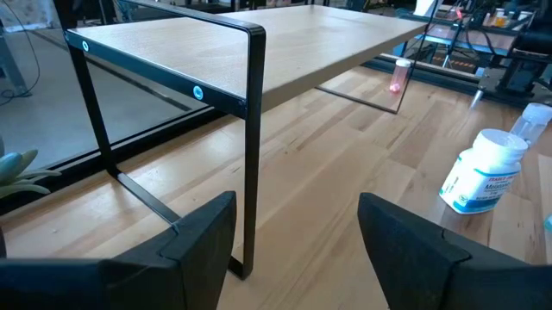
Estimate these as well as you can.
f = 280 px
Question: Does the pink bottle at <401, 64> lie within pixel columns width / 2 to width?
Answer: Yes.

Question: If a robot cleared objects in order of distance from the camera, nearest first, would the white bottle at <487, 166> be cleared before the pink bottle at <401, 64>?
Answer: Yes.

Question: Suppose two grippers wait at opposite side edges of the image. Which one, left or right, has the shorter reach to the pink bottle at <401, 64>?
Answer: Right.

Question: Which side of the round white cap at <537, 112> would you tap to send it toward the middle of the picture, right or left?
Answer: Right.

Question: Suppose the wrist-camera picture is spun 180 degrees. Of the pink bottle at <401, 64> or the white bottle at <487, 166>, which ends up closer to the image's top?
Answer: The white bottle.

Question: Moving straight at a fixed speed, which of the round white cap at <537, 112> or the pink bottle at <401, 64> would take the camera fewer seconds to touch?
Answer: The round white cap.

